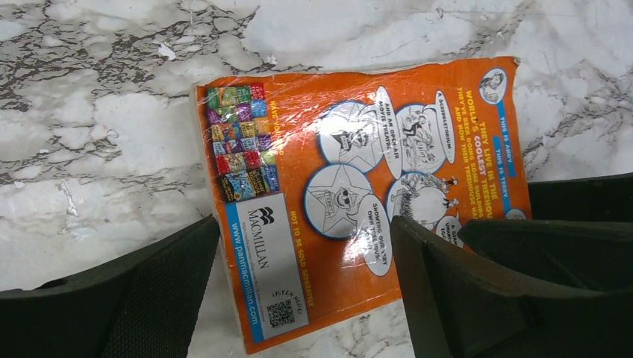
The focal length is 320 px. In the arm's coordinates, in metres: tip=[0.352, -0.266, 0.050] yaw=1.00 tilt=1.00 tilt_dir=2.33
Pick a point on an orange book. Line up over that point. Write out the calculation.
Orange book: at (343, 149)
Where the gripper would land: (298, 222)
Offset right in the image ≈ 0.024 m
Offset up in the image ≈ 0.037 m
Image right, in the arm's axes = (cos(yaw), sin(yaw)) = (cos(1.00), sin(1.00)) = (0.540, 0.841)
Image up, in the arm's axes = (-sin(yaw), cos(yaw)) = (-0.841, 0.540)
Move = offset right × image right + offset up × image up = 0.024 × (0.540, 0.841) + 0.037 × (-0.841, 0.540) = (-0.018, 0.040) m
Target = tip + move = (0.352, -0.266) + (-0.018, 0.040) = (0.334, -0.226) m
Distance to move = √((-0.018)² + 0.040²) = 0.044 m
Already lined up (within 0.02 m)? 0.044 ≥ 0.02, so no
